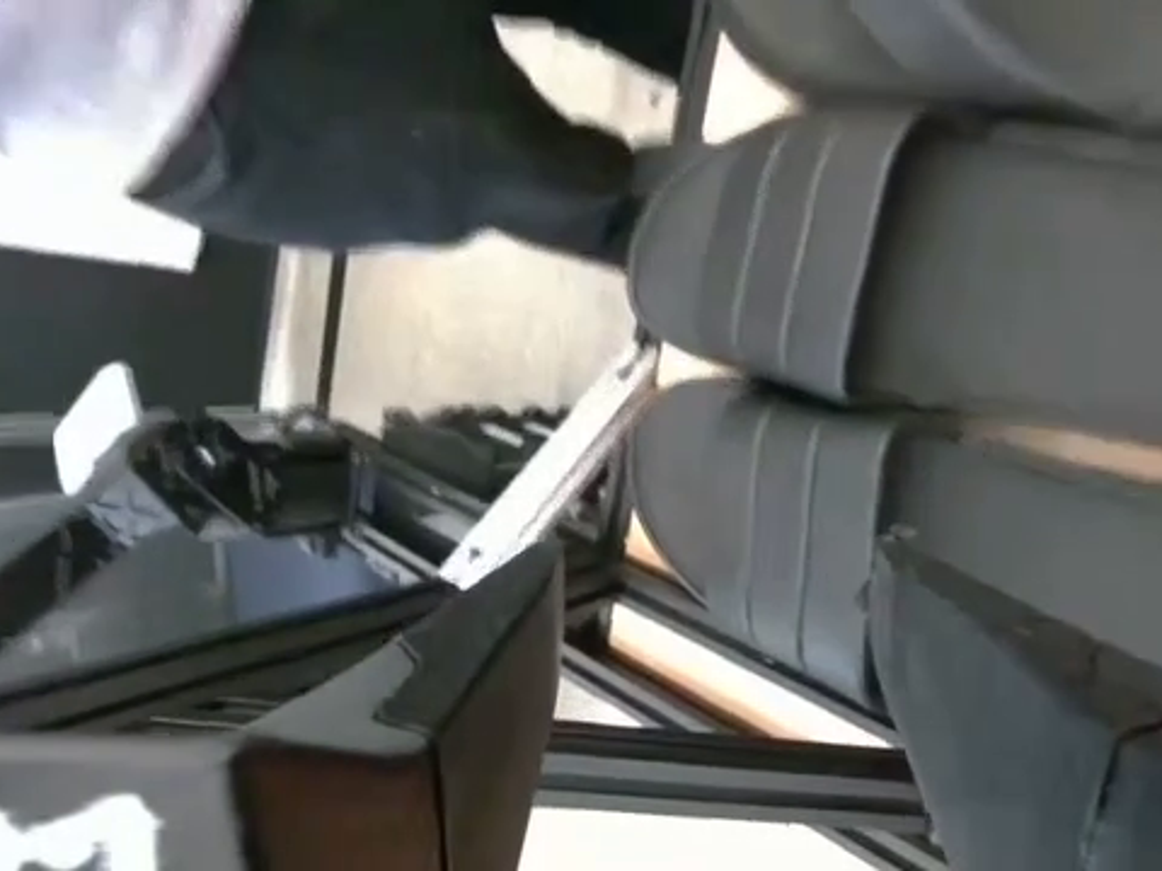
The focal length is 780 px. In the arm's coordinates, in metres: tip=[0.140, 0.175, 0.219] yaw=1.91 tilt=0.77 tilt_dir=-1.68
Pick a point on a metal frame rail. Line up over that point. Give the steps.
Metal frame rail: pixel (538, 494)
Spot straight below the gripper: (1078, 471)
Gap right in the image: about -0.209 m
Gap up in the image: about -0.021 m
Image right, in the arm's axes = (cos(yaw), sin(yaw)) = (cos(1.91), sin(1.91)) = (-0.333, 0.943)
Image up, in the arm's axes = (-sin(yaw), cos(yaw)) = (-0.943, -0.333)
Move = gap right * image right + gap up * image up = -0.209 * (-0.333, 0.943) + (-0.021) * (-0.943, -0.333) = (0.089, -0.190) m
New position = tip + move = (0.140, 0.175) + (0.089, -0.190) = (0.229, -0.015) m
Length of the move = sqrt(0.089^2 + (-0.190)^2) = 0.210 m
Lined up already (within 0.02 m)? 0.210 >= 0.02, so no
